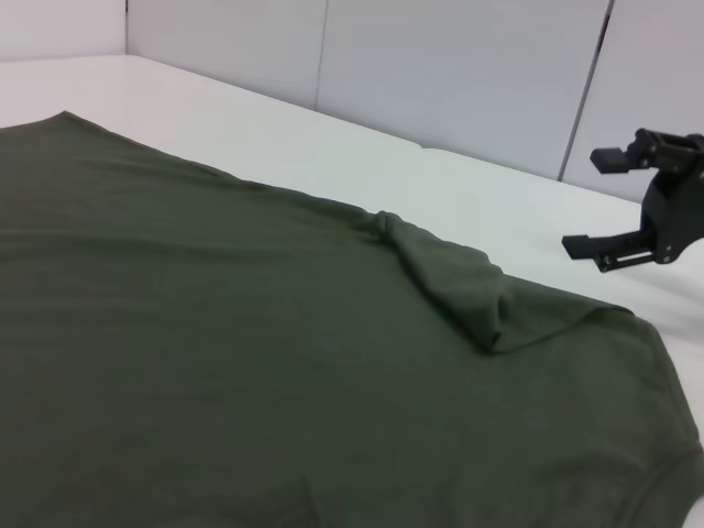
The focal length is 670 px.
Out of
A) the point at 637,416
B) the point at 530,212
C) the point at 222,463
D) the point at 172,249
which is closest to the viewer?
the point at 222,463

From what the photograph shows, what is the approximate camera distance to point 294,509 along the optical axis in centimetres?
30.0

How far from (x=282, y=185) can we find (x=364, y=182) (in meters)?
0.102

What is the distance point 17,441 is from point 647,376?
1.226 ft

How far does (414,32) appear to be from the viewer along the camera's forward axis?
897 mm

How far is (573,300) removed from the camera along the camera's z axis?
523mm

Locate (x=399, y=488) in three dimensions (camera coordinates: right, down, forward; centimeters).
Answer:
(2.6, 10.5, 32.2)

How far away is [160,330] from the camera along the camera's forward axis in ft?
1.367

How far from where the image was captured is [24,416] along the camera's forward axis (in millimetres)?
332

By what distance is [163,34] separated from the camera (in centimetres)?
110.3

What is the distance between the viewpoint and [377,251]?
570mm

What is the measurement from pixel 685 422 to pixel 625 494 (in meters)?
0.088

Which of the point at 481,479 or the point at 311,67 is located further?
the point at 311,67

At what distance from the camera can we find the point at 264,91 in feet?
3.440

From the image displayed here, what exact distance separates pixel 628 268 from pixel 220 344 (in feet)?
1.320

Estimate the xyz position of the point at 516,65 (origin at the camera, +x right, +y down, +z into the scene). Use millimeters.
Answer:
(214, -254, 843)

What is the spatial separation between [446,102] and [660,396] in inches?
22.57

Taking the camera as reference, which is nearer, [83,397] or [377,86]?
[83,397]

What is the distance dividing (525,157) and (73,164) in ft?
1.789

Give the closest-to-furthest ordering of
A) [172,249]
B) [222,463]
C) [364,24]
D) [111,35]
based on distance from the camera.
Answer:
[222,463], [172,249], [364,24], [111,35]

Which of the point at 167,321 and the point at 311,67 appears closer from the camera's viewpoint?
the point at 167,321

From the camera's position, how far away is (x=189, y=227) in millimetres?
560

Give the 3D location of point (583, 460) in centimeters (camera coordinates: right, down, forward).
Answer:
(12.7, 10.2, 36.0)
